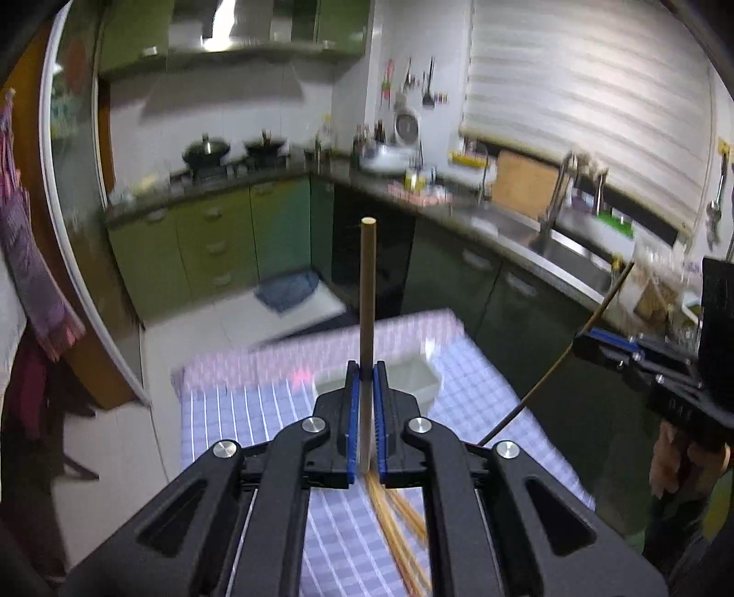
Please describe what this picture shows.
The picture shows a kitchen with green cabinets, seen from behind a black gripper holding a thin stick above a table with a checked cloth, while a hand at the right holds another gripper with a stick.
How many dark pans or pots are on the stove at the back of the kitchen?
There are two.
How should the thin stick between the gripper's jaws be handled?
Gently, keeping it upright.
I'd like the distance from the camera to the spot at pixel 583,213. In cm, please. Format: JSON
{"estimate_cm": 97.2}
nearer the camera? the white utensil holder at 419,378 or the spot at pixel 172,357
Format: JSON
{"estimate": "white utensil holder at 419,378"}
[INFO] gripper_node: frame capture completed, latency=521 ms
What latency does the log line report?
521 ms
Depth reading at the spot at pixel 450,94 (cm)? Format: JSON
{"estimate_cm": 127.6}
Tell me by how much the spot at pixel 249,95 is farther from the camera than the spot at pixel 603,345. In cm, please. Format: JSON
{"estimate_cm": 137.8}
